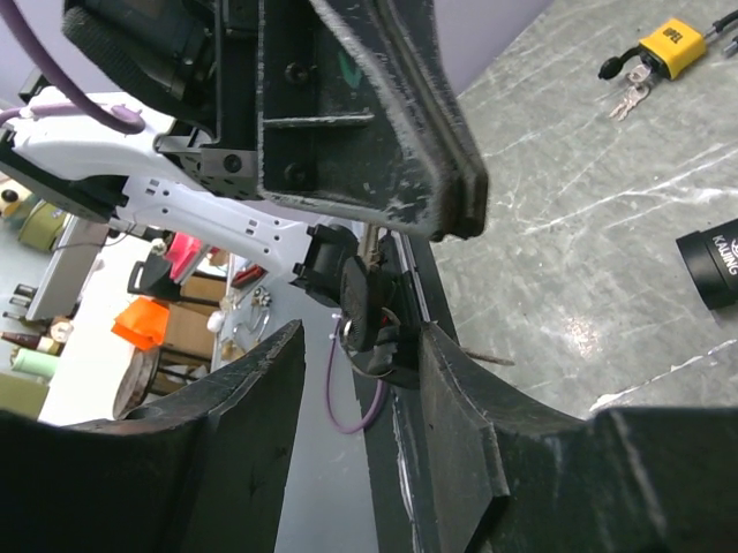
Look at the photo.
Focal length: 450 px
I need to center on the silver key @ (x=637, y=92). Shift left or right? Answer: right
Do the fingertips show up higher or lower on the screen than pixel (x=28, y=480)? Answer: higher
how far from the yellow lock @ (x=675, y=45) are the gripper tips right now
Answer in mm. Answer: 441
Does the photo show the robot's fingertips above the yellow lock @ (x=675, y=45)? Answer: no
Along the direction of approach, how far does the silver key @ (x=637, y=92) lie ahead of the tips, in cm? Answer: 34.6
